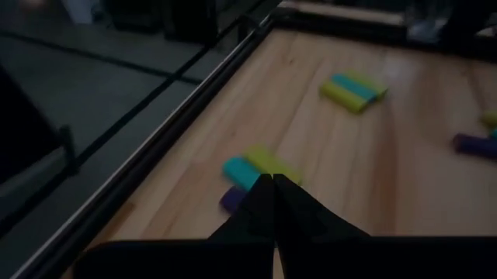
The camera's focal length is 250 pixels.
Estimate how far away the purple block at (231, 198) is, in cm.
26.0
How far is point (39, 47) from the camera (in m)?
2.340
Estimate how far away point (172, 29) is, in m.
2.369
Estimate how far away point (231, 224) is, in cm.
6.4
